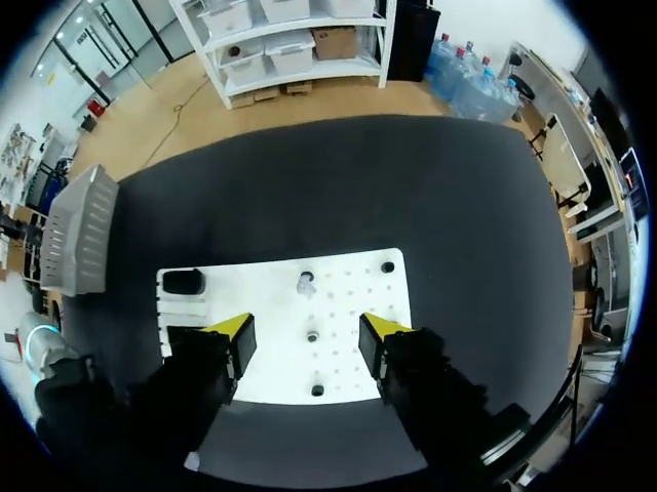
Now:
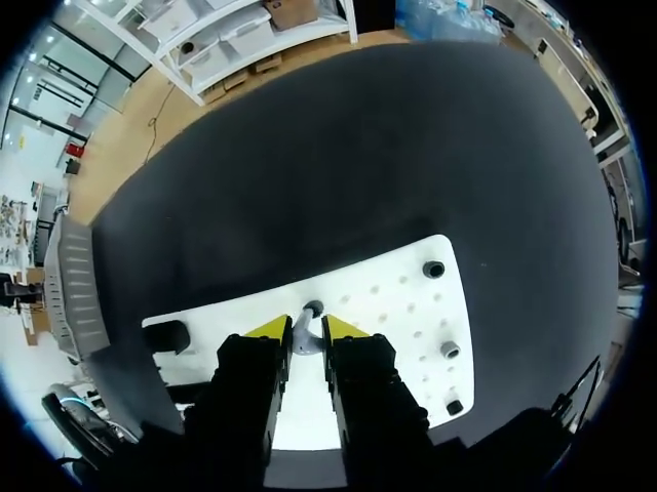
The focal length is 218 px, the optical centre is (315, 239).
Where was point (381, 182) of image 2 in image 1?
[365, 209]
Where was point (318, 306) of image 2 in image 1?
[311, 275]
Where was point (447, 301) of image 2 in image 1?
[395, 292]
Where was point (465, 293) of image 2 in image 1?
[408, 289]
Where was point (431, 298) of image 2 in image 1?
[385, 287]
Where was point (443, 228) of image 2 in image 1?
[402, 245]
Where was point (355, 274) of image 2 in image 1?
[337, 260]
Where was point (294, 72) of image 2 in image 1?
[326, 118]
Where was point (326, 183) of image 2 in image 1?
[331, 202]
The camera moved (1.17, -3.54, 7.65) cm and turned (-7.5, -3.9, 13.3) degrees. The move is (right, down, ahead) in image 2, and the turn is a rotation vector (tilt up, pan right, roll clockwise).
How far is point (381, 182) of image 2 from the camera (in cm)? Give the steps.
Match in image 1: (365, 209)
Lens distortion: small
Without the rotation = (365, 209) rotated by (7.5, 3.9, -13.3) degrees = (370, 166)
Parallax in y = 166 - 182 = -16 px
Pixels from centre = 166 - 239 = -73 px
Depth = (focal length * move down - pixels from centre * move ahead) / parallax = (218 * (-3.54) - (-73) * 7.65) / (-16) = (-771.72 - (-558.45)) / (-16) = -213.27 / (-16) = 13.3 cm
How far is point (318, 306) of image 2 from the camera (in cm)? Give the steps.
Match in image 1: (311, 275)
Lens distortion: small
Without the rotation = (311, 275) rotated by (7.5, 3.9, -13.3) degrees = (331, 245)
Parallax in y = 245 - 306 = -61 px
Pixels from centre = 245 - 239 = 6 px
Depth = (focal length * move down - pixels from centre * move ahead) / parallax = (218 * (-3.54) - 6 * 7.65) / (-61) = (-771.72 - 45.9) / (-61) = -817.62 / (-61) = 13.4 cm
